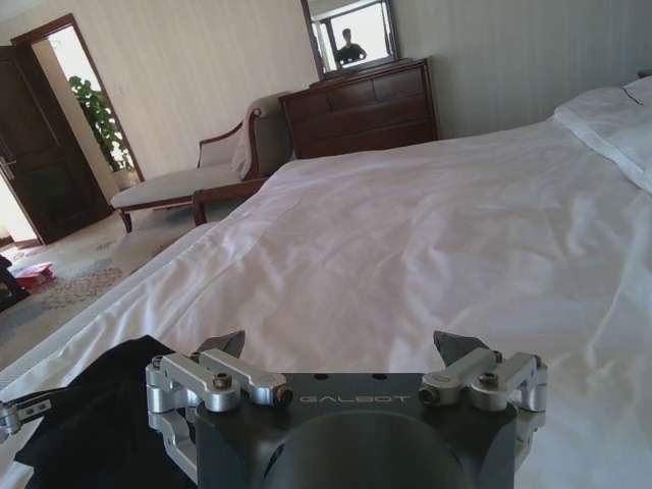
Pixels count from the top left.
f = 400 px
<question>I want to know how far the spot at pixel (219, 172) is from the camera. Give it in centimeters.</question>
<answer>~351.6 centimeters.</answer>
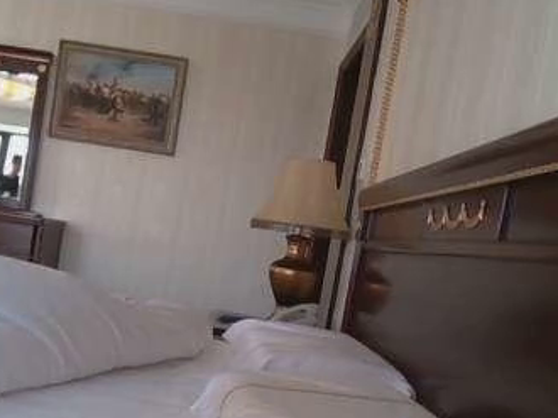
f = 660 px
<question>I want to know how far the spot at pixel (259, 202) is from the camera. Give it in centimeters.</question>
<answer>~416.7 centimeters.</answer>
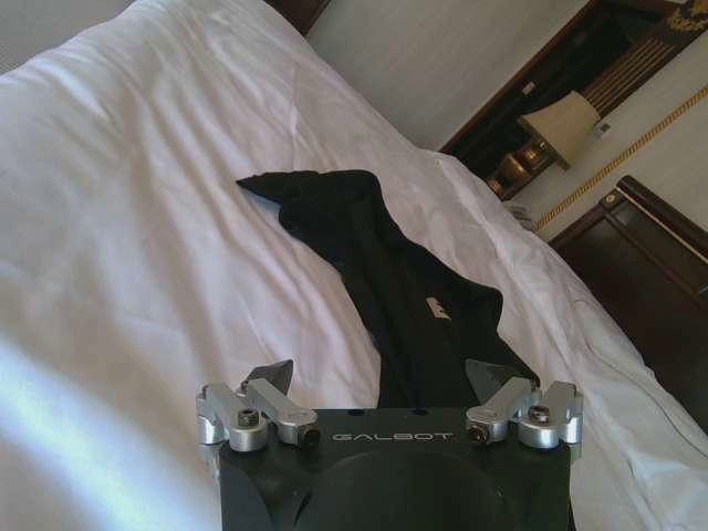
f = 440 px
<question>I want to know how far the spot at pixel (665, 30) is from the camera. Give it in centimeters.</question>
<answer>~256.5 centimeters.</answer>
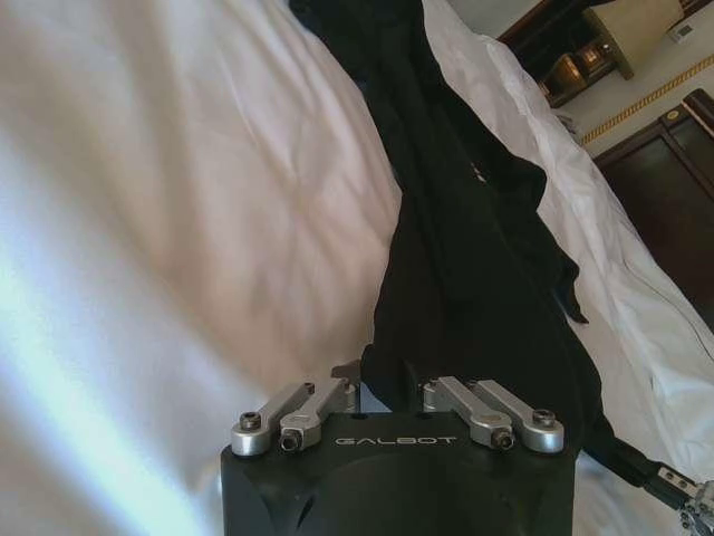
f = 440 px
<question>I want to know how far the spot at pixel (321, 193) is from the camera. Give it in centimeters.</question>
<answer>~26.9 centimeters.</answer>
